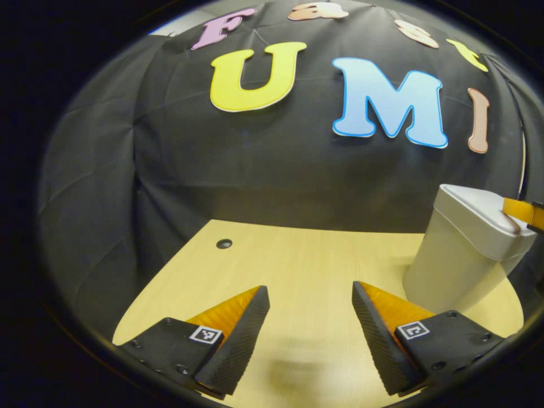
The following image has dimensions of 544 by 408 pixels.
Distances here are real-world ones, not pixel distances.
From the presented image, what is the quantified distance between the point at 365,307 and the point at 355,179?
0.488 m

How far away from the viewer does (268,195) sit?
60.7 centimetres

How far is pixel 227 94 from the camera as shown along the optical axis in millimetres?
478

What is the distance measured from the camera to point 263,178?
1.926ft

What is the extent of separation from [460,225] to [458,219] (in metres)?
0.014

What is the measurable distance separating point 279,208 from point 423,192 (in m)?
0.506

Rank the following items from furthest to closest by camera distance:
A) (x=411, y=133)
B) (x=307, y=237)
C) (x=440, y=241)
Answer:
1. (x=307, y=237)
2. (x=411, y=133)
3. (x=440, y=241)

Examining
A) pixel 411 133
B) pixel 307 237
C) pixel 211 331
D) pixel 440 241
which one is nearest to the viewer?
pixel 211 331

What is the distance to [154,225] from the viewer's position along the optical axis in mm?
789

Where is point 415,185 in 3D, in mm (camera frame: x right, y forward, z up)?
(453, 446, 74)

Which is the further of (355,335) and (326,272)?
(326,272)

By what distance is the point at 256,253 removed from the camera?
0.551 m

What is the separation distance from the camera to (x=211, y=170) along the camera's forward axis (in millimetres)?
625

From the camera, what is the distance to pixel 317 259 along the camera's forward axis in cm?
50.2

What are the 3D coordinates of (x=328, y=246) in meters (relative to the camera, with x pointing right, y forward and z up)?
(0.182, 0.553, -0.157)

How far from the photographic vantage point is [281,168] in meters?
0.556

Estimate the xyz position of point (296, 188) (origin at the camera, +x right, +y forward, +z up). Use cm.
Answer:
(7.8, 57.1, 5.7)

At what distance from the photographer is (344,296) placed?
362 millimetres

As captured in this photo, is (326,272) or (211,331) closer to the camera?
(211,331)

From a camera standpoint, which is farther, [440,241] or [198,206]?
[198,206]

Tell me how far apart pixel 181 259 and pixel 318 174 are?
53.8 cm

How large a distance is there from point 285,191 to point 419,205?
468mm

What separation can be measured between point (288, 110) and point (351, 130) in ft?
0.651
